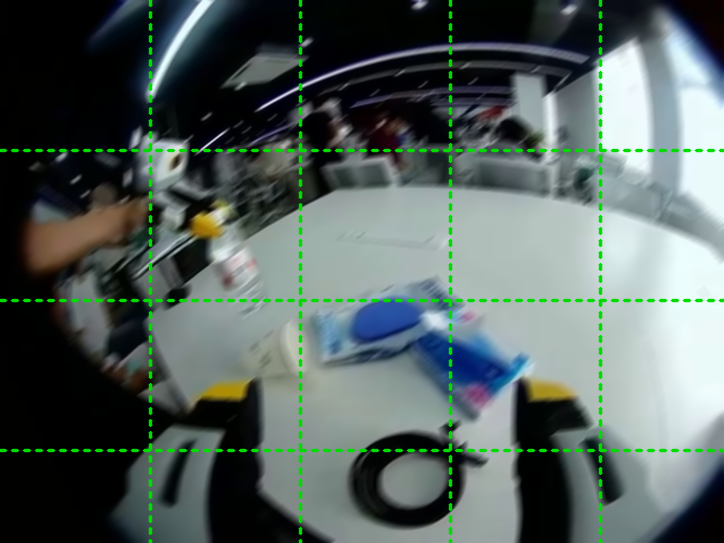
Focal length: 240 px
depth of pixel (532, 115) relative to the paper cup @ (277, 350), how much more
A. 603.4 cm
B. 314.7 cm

B.

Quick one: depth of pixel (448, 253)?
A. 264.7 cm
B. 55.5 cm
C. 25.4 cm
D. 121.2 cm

B.

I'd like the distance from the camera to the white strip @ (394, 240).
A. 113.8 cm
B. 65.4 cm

B.

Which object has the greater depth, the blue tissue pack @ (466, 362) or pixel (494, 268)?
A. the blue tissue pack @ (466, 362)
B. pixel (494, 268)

B.

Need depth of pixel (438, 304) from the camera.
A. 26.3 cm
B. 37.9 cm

B.

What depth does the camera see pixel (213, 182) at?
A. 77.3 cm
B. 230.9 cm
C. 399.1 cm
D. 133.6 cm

C.

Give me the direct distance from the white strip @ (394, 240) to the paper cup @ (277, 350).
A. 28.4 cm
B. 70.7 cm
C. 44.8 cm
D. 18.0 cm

C.

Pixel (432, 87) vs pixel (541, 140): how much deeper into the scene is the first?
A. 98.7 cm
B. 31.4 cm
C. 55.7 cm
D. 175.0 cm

D.

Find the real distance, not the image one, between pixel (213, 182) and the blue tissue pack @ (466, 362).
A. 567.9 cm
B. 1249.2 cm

A.

